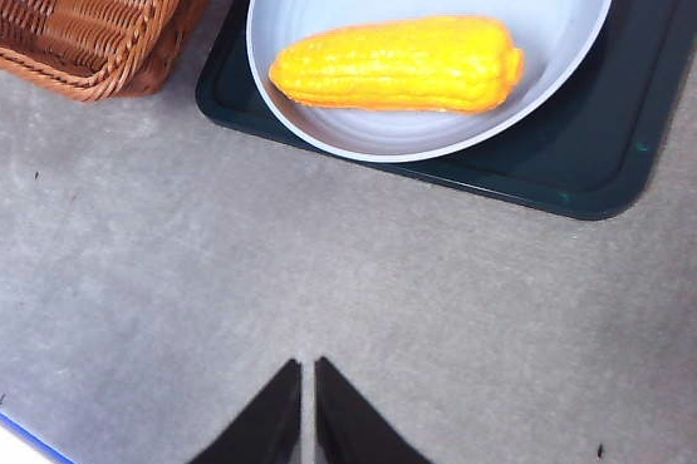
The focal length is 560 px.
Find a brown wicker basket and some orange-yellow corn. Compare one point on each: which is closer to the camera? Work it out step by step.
Brown wicker basket: pixel (83, 15), depth ≈ 43.5 cm
Orange-yellow corn: pixel (396, 63), depth ≈ 28.3 cm
Compare the depths: 28.3 < 43.5
Answer: orange-yellow corn
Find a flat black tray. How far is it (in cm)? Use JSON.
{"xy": [597, 128], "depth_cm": 28.1}
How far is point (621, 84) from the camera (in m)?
0.283
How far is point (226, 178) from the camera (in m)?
0.358
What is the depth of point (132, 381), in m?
0.342
